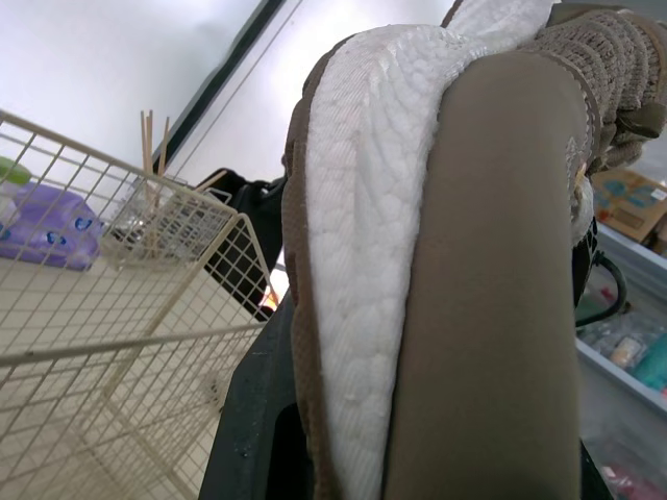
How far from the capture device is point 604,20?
102 mm

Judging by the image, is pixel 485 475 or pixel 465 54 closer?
pixel 485 475

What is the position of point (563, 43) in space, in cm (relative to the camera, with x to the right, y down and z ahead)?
(5.6, -5.1, 10.1)

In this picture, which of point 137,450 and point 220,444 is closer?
point 220,444

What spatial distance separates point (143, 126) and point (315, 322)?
1.915 feet

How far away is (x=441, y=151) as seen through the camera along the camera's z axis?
2.49 inches

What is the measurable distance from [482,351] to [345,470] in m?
0.025

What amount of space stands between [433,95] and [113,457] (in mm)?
366

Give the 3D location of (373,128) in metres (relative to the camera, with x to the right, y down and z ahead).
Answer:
(0.006, -0.018, 0.061)

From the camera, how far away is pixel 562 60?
0.087 meters

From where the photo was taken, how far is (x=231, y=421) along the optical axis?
6.4 centimetres

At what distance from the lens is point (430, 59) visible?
0.227 feet

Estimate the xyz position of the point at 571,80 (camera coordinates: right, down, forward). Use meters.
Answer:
(0.045, -0.033, 0.079)

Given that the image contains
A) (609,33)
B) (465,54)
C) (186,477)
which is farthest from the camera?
(186,477)

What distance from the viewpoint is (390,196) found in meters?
0.061

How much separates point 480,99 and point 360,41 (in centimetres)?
2.2

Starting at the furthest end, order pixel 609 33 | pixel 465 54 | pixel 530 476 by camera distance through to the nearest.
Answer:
pixel 609 33 > pixel 465 54 > pixel 530 476

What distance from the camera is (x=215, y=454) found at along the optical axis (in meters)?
0.062

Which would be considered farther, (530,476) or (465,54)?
(465,54)

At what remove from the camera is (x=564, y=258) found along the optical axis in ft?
0.196

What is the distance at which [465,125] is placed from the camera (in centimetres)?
6.4
